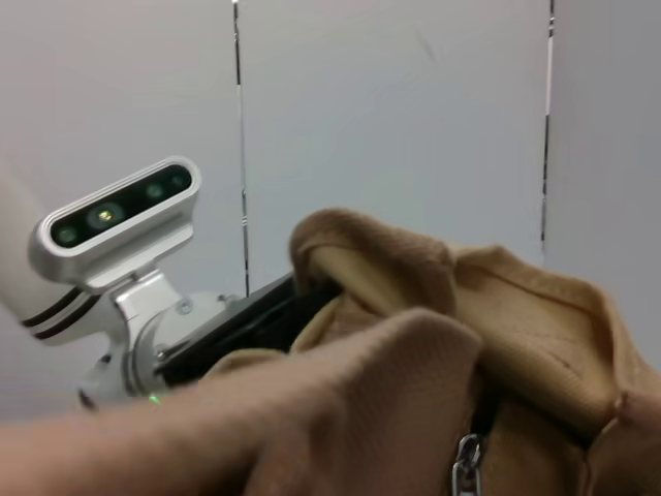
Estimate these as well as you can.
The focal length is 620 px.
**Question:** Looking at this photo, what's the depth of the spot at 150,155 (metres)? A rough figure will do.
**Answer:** 0.73 metres

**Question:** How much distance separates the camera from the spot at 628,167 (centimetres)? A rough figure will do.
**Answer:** 71 centimetres

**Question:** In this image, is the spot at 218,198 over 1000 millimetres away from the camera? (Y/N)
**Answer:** N

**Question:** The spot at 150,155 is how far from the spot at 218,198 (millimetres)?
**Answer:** 91 millimetres

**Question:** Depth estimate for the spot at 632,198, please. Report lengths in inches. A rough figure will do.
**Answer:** 28 inches

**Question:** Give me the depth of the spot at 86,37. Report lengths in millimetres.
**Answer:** 694 millimetres

